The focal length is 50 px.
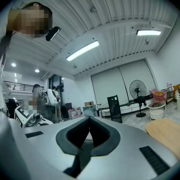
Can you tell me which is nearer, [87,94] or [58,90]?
[87,94]

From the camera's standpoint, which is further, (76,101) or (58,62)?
(76,101)

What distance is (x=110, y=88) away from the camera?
9.486 ft

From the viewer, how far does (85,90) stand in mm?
3287

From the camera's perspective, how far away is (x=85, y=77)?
3356 millimetres

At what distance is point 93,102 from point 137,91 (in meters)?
2.23

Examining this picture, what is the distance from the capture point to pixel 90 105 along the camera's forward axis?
9.643 feet

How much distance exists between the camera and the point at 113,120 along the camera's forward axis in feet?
5.82

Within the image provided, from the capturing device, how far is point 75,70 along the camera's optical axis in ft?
10.07

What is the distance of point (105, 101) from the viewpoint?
2.95m

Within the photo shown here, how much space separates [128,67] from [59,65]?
3.72m

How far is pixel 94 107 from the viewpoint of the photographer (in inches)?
104.66

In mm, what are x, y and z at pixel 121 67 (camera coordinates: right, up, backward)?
(1821, 1330, -2710)

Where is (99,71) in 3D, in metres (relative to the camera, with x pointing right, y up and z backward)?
(0.598, 1.121, -3.150)

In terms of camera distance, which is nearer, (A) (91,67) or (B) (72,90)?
(A) (91,67)

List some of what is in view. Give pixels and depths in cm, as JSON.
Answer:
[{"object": "standing fan", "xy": [137, 88], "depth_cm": 173.5}]

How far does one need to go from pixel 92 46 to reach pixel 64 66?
1.78 meters

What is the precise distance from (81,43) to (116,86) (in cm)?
262.7
